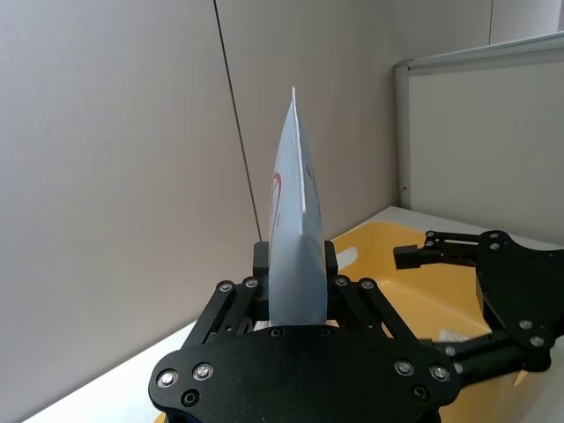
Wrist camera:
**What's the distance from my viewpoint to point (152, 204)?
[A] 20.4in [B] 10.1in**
A

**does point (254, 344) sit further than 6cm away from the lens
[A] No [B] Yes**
B

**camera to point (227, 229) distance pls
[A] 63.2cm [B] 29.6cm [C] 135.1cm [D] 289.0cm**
A

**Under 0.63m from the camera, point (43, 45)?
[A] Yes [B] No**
A

